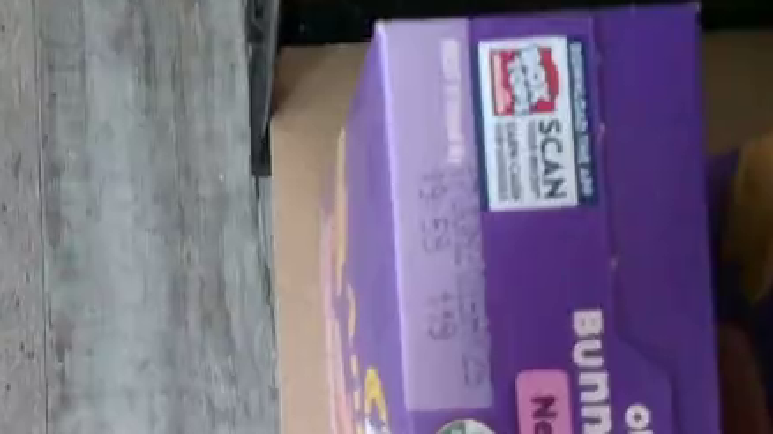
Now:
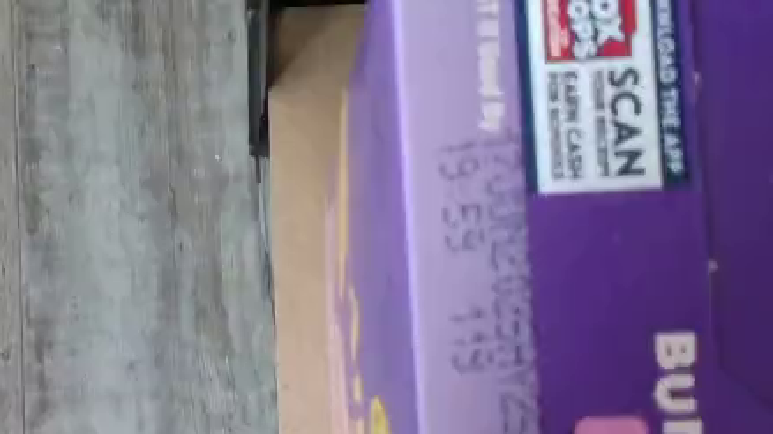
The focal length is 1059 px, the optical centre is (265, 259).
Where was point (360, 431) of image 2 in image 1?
[357, 399]
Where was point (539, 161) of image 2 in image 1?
[489, 187]
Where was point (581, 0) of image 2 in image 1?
[519, 72]
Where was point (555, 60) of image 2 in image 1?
[500, 115]
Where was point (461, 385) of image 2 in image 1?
[434, 348]
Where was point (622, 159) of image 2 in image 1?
[549, 186]
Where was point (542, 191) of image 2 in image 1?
[492, 209]
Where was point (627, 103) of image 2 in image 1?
[552, 145]
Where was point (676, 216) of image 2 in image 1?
[588, 226]
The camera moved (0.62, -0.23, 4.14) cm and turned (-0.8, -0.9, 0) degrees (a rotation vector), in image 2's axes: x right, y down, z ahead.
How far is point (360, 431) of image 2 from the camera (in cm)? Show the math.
In image 1: (357, 399)
Lens distortion: small
With the camera's turn undone = (357, 399) rotated by (0.8, 0.9, 0) degrees = (374, 384)
Shift in y = 384 - 431 = -47 px
Pixels from centre = 384 - 259 = 125 px
Depth = (focal length × move down - pixels from centre × move ahead) / shift = (1059 × (-0.23) - 125 × 4.14) / (-47) = (-243.57 - 517.5) / (-47) = -761.07 / (-47) = 16.2 cm
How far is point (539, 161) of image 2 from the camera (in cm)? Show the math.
In image 1: (489, 187)
Lens distortion: small
With the camera's turn undone = (489, 187) rotated by (0.8, 0.9, 0) degrees = (507, 172)
Shift in x = 507 - 539 = -32 px
Pixels from centre = 507 - 265 = 242 px
Depth = (focal length × move right - pixels from centre × move ahead) / shift = (1059 × 0.62 - 242 × 4.14) / (-32) = (656.58 - 1001.88) / (-32) = -345.3 / (-32) = 10.8 cm
